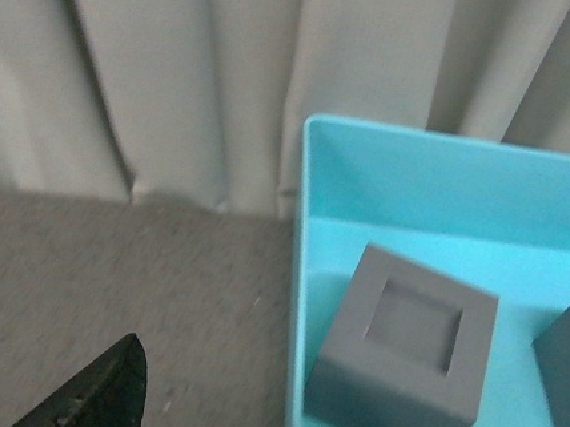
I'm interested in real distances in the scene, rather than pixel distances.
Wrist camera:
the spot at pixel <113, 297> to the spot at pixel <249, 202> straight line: 139 millimeters.
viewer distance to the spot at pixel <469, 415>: 262 millimeters.
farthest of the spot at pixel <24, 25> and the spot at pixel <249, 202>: The spot at pixel <249, 202>.
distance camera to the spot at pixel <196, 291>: 396 millimeters.
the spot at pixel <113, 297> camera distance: 383 millimeters.
